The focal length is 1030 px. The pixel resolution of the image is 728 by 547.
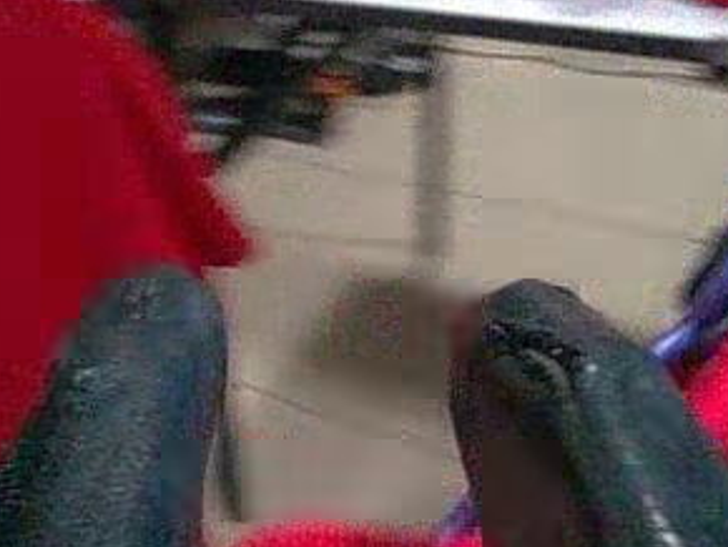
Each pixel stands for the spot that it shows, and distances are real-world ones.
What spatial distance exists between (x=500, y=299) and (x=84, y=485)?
0.138 ft

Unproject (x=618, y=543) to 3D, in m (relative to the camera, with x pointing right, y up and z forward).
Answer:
(0.016, -0.017, 0.066)

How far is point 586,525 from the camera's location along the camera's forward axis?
0.226 ft

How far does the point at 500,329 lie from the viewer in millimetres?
86

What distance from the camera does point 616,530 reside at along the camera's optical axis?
0.066 meters

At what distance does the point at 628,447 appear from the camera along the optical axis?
70 millimetres

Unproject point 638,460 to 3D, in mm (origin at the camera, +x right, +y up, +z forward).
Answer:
(18, -12, 69)

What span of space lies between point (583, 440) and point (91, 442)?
3.3 cm

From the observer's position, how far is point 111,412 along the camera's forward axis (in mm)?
68

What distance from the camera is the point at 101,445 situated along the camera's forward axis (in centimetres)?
6.6

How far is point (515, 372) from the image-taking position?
0.082m

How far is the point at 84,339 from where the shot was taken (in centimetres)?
7.9

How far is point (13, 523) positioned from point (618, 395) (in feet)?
0.139

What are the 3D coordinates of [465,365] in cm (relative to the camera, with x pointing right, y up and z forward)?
(0.9, -0.8, 9.1)

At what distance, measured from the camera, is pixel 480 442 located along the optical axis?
0.088 m
